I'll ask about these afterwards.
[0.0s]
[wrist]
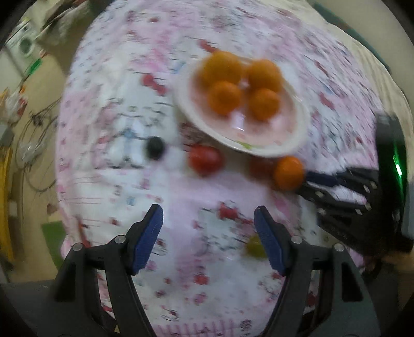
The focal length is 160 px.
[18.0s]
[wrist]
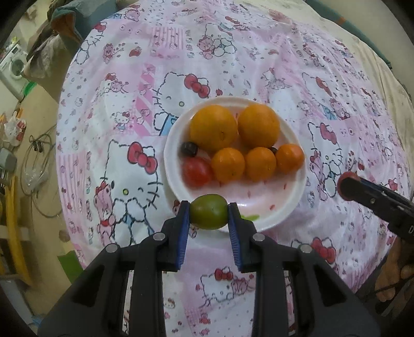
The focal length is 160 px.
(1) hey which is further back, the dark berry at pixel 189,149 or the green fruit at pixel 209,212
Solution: The dark berry.
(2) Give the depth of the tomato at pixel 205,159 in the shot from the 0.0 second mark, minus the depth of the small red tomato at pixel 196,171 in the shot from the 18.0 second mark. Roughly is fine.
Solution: -1 inch.
